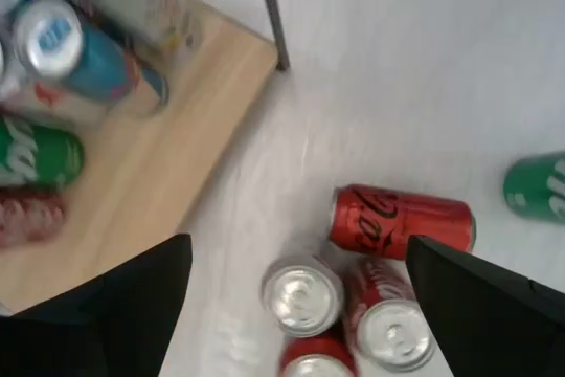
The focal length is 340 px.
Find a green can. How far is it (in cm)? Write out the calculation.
Pixel: (544, 179)
Edges: (545, 154), (545, 220)
Size in the image = 220 − 154 = 66 px
True size ≈ 5.6 cm
Distance from the camera = focal length × true size / size in the image = 340 × 5.6 / 66 = 28.8 cm
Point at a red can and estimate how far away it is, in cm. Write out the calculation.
Pixel: (380, 215)
Edges: (332, 214), (474, 237)
Size in the image = √((474 − 332)² + (237 − 214)²) = 144 px
True size ≈ 12.1 cm
Distance from the camera = focal length × true size / size in the image = 340 × 12.1 / 144 = 28.6 cm
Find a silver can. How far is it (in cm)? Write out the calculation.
Pixel: (302, 288)
Edges: (272, 264), (331, 323)
Size in the image = √((331 − 272)² + (323 − 264)²) = 83 px
True size ≈ 6.1 cm
Distance from the camera = focal length × true size / size in the image = 340 × 6.1 / 83 = 25.0 cm
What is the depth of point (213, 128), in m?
0.342
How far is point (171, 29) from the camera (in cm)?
28.7
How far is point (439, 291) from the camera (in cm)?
8.7
